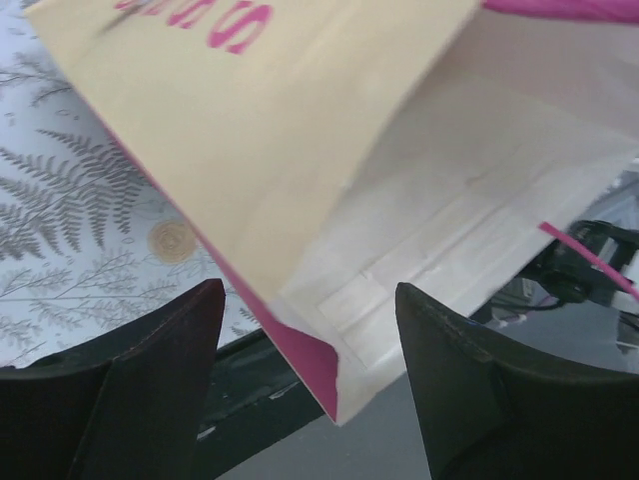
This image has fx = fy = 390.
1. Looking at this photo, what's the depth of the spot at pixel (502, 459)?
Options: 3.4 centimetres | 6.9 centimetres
6.9 centimetres
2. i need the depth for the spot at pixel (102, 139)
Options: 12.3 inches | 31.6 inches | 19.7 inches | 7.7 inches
12.3 inches
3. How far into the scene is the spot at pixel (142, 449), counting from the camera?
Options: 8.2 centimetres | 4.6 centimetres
8.2 centimetres
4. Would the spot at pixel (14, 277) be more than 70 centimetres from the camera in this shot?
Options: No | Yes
No
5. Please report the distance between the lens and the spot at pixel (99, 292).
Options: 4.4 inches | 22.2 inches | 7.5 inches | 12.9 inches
12.9 inches
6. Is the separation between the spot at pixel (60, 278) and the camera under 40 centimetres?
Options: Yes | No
Yes
